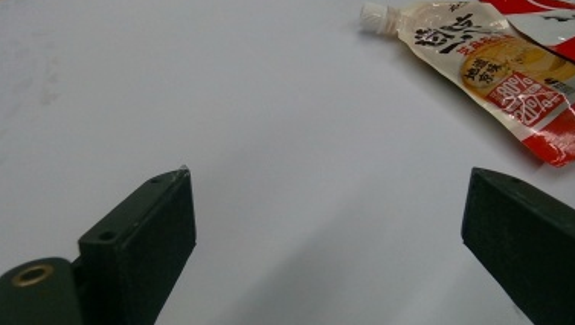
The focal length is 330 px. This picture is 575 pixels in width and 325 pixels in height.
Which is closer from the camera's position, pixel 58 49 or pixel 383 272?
pixel 383 272

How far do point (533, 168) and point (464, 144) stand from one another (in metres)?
0.035

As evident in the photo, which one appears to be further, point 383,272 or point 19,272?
point 383,272

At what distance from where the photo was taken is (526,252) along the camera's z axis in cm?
7.3

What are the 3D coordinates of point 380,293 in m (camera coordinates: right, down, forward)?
(0.040, 0.056, 0.140)

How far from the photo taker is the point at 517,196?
77 millimetres

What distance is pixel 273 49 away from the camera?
0.808ft

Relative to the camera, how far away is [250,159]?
0.187m

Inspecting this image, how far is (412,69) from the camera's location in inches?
8.78

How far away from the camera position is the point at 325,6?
0.912 ft

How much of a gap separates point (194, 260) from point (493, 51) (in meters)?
0.211

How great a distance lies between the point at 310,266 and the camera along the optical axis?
14.9cm

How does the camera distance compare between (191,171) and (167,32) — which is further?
(167,32)

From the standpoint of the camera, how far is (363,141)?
189mm

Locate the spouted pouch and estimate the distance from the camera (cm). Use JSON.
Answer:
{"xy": [504, 75], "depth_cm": 18.7}

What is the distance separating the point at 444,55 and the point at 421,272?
0.459 feet

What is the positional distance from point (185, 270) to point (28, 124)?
0.157 metres

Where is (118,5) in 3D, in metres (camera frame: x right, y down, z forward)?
(-0.153, -0.142, 0.302)
